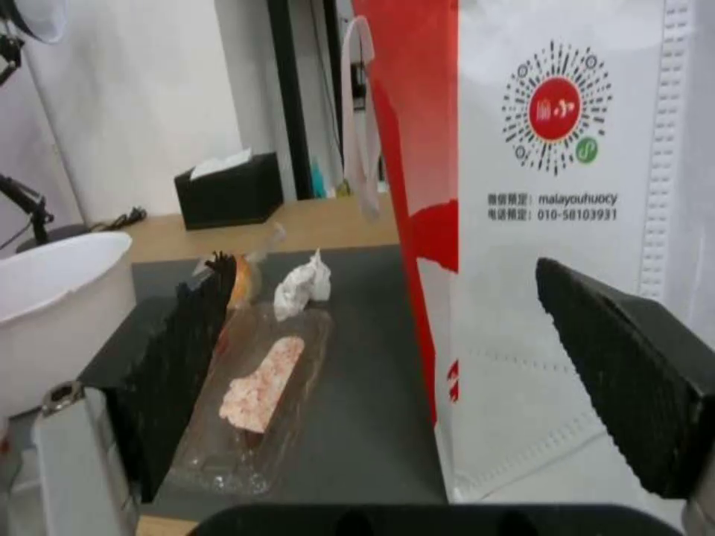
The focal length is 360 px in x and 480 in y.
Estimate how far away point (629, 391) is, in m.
0.083
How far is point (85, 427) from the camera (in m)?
0.068
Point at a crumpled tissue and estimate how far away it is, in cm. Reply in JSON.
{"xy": [302, 287], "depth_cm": 48.7}
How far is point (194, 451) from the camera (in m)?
0.327
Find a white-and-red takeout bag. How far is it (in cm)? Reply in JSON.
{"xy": [566, 224], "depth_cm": 18.0}
